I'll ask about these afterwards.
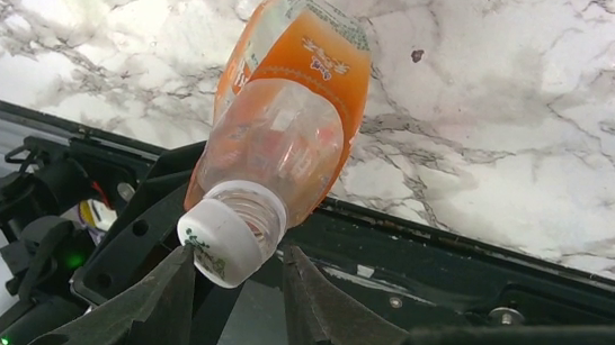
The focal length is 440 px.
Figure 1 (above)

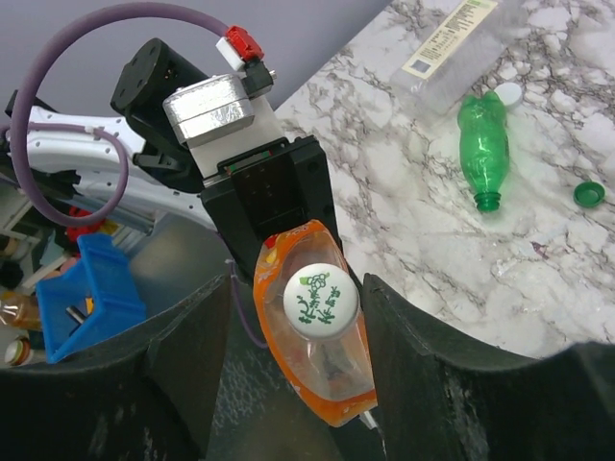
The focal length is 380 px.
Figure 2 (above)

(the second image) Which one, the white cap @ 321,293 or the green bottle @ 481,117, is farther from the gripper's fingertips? The green bottle.
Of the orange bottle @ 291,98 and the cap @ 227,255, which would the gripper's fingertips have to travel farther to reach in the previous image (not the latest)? The orange bottle.
